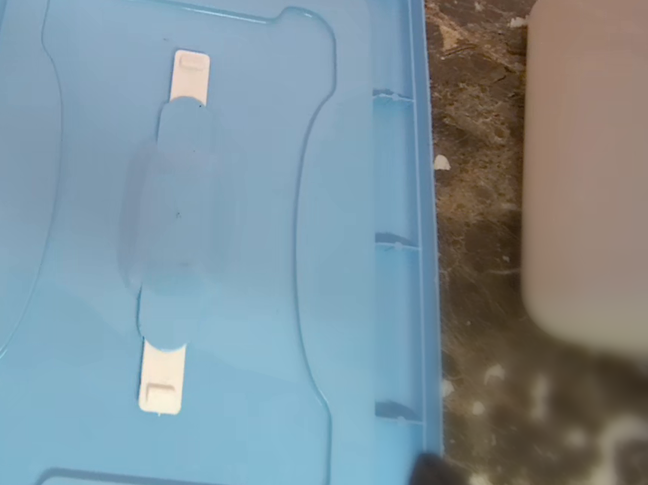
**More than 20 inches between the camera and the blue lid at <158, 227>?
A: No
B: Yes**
A

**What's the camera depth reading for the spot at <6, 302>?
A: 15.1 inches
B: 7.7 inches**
B

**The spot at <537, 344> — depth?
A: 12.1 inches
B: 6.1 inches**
A

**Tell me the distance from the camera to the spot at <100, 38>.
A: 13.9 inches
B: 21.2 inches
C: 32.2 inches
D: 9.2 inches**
D

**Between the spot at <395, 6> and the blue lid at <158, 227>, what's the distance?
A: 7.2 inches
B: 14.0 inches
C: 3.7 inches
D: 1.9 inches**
A

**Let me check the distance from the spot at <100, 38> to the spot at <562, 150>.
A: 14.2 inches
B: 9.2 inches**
B

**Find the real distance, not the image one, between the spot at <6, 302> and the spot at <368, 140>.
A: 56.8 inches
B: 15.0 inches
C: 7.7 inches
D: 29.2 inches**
C

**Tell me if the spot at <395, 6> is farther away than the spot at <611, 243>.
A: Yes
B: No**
A

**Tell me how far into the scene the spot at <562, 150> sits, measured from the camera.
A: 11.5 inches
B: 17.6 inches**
A

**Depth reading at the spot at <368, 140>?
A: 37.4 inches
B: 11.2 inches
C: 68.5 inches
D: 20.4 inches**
B

